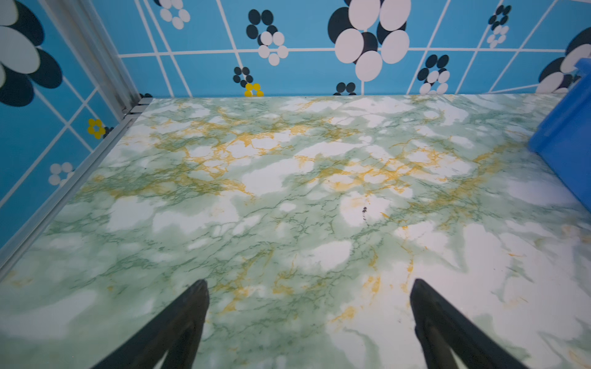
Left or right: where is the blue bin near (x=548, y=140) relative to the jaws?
From what I can see, right.
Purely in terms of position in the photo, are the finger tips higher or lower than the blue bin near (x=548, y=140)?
The finger tips are lower in the photo.
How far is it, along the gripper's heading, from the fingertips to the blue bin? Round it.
Still 8 inches.
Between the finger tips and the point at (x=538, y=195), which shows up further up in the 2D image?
In the 2D image, the point at (x=538, y=195) appears further up.
